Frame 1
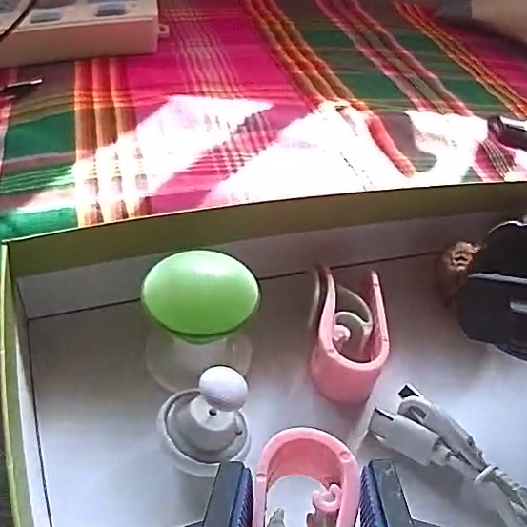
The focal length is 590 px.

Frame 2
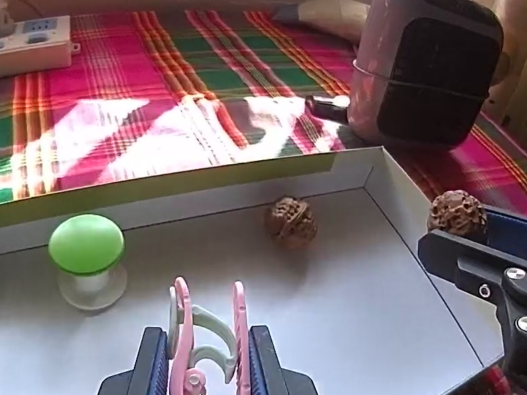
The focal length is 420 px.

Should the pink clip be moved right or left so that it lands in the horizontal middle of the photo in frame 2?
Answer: Right.
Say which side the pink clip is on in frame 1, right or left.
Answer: Right.
